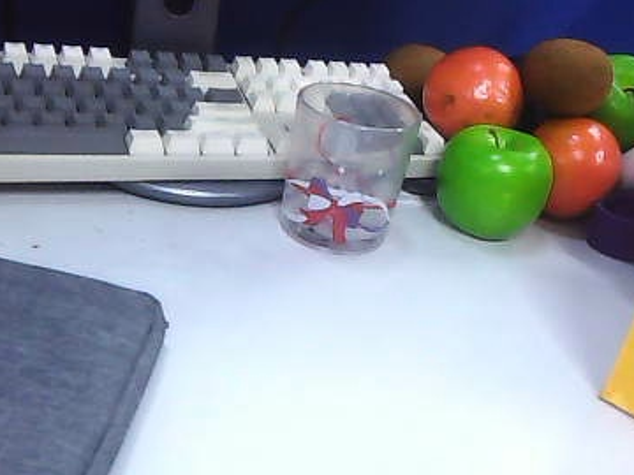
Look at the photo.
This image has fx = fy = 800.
ok so the surface at (575, 187) and the keyboard at (22, 104), which one is further away from the camera in this shot -> surface at (575, 187)
Camera-to-surface at (206, 470) range (centimeters)? -> 32.7
For the surface at (275, 321) and the surface at (32, 338), whose distance to the camera is larger? -> surface at (275, 321)
I'd like to know which is nearer the camera: the surface at (442, 405) or the surface at (117, 116). -> surface at (442, 405)
